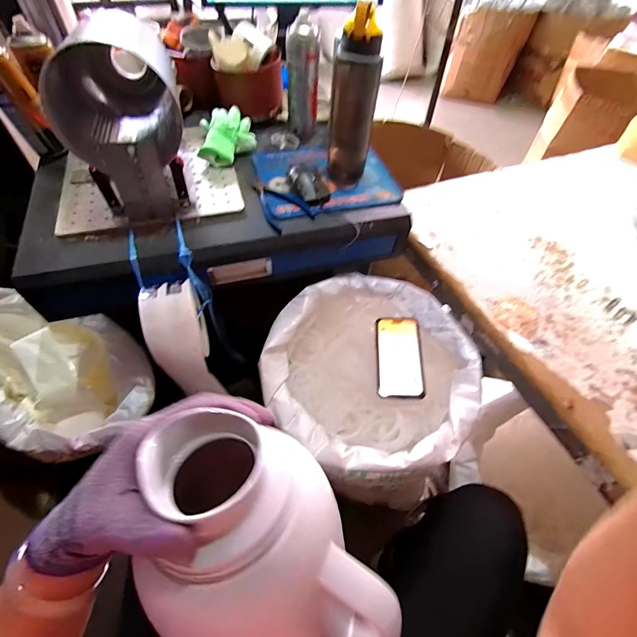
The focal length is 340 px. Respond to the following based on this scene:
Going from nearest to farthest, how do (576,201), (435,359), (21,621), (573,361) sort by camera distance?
(21,621), (573,361), (435,359), (576,201)

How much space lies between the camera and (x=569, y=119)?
5.236 feet

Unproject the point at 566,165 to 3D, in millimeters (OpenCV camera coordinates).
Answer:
(644, -397, 902)

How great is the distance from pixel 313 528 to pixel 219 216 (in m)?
0.516

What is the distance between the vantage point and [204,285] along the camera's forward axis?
1.877ft

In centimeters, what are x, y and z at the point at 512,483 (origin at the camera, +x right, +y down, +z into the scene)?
(43.2, 36.9, 76.3)

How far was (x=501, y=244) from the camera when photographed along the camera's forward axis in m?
0.726

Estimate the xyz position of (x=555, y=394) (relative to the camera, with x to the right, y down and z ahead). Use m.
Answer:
(0.351, 0.112, 0.508)

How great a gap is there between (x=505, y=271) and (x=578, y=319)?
0.146 m

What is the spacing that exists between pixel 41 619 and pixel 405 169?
166.3 cm

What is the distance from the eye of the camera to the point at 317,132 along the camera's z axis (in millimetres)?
782

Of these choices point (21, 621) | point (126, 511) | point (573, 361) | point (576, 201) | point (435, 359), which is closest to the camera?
point (126, 511)

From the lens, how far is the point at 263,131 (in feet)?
2.491

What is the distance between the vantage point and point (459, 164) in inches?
51.63

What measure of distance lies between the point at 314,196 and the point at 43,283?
450 millimetres

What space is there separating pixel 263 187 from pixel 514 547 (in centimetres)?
68.8

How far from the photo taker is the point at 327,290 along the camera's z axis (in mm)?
675

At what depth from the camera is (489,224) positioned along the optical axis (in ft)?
2.517

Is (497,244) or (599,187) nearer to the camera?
(497,244)

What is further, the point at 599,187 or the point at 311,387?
the point at 599,187

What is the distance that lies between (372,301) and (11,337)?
757 mm

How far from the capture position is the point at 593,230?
2.551 ft

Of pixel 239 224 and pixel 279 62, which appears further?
pixel 279 62
